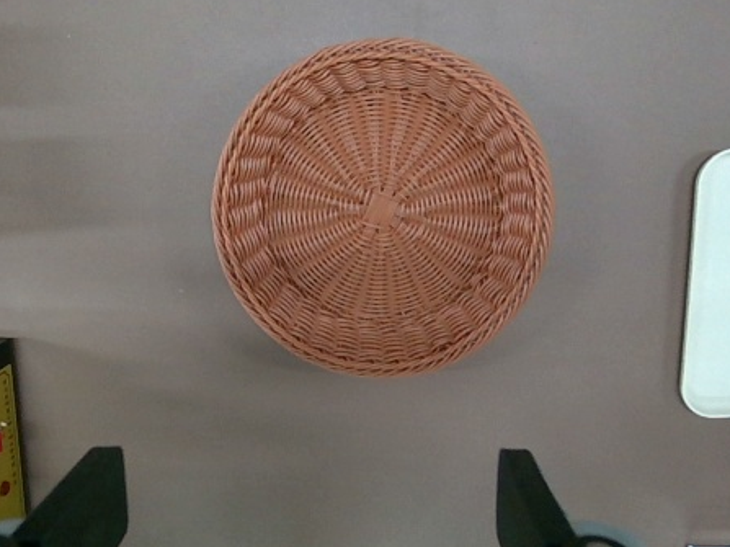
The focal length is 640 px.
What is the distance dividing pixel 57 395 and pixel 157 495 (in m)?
0.14

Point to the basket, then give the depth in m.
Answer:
[382,206], 0.584 m

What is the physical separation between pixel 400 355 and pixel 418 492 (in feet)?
0.56

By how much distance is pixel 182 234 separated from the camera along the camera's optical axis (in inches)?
23.84

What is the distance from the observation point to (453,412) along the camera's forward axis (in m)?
0.64

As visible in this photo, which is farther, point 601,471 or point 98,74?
point 601,471

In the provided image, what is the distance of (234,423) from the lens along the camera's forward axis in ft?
2.13

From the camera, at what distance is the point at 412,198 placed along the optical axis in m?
0.58

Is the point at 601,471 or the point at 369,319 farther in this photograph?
the point at 601,471

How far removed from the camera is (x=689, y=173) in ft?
1.93

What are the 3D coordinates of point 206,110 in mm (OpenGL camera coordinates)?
(-146, 151, -580)

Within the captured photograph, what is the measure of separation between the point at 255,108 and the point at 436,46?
0.16 metres

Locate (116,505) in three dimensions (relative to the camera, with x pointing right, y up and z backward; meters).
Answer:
(-0.057, -0.053, -0.147)

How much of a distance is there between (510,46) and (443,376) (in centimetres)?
31.9

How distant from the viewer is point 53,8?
1.841ft

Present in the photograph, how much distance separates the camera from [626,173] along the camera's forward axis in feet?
1.93

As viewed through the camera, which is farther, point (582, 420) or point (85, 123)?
point (582, 420)

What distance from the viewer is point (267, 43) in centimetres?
56.6
